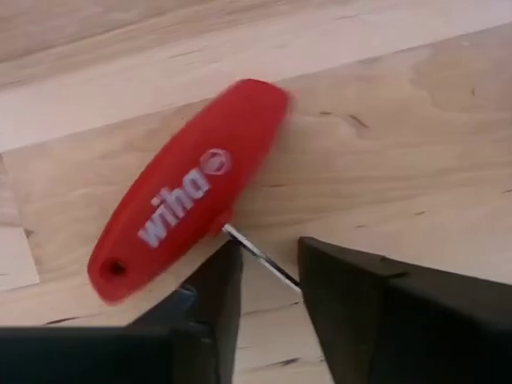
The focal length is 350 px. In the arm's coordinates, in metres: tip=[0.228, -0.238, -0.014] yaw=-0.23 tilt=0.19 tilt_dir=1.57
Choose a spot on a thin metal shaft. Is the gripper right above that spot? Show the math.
Thin metal shaft: pixel (228, 229)
Spot straight below the gripper: (269, 255)
Error right in the picture ~ -0.012 m
Error up in the picture ~ 0.008 m
Picture right, in the arm's axes = (cos(yaw), sin(yaw)) = (cos(-0.23), sin(-0.23)) = (0.974, -0.228)
Picture up, in the arm's axes = (-sin(yaw), cos(yaw)) = (0.228, 0.974)
Move = error right * picture right + error up * picture up = -0.012 * (0.974, -0.228) + 0.008 * (0.228, 0.974) = (-0.010, 0.011) m
Goal = tip + move = (0.228, -0.238) + (-0.010, 0.011) = (0.218, -0.227) m
Distance to move = sqrt((-0.010)**2 + 0.011**2) = 0.015 m
Lined up (within 0.02 m)? 0.015 < 0.02, so yes
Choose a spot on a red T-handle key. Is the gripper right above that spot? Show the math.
Red T-handle key: pixel (174, 208)
Spot straight below the gripper: (269, 255)
Error right in the picture ~ -0.026 m
Error up in the picture ~ 0.019 m
Picture right, in the arm's axes = (cos(yaw), sin(yaw)) = (cos(-0.23), sin(-0.23)) = (0.974, -0.228)
Picture up, in the arm's axes = (-sin(yaw), cos(yaw)) = (0.228, 0.974)
Move = error right * picture right + error up * picture up = -0.026 * (0.974, -0.228) + 0.019 * (0.228, 0.974) = (-0.021, 0.024) m
Goal = tip + move = (0.228, -0.238) + (-0.021, 0.024) = (0.207, -0.214) m
Distance to move = sqrt((-0.021)**2 + 0.024**2) = 0.032 m
Lined up (within 0.02 m)? 0.032 >= 0.02, so no
